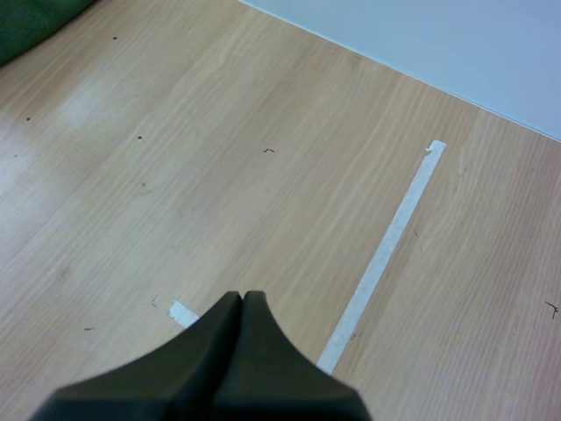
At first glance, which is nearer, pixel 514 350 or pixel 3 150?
pixel 514 350

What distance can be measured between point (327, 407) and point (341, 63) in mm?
350

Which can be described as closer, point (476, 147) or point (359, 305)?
point (359, 305)

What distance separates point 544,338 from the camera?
0.246m

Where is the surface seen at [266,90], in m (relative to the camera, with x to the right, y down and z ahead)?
(-0.017, -0.119, 0.328)

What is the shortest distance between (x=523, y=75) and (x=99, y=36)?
0.436m

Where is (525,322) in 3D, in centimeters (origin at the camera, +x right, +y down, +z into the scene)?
(17.9, 8.1, 25.0)

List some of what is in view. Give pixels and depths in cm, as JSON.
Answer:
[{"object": "towel", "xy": [26, 24], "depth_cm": 33.3}]

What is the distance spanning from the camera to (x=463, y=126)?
31.5 cm

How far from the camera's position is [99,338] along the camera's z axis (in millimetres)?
243

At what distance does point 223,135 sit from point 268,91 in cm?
6.5

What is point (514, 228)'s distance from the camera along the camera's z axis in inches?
10.93

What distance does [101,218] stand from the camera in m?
0.277

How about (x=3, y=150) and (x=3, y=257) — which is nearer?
(x=3, y=257)

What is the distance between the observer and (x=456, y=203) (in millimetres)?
286

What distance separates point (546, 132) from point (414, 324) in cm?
22.3

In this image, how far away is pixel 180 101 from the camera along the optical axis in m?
0.323

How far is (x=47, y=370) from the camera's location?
0.770 feet
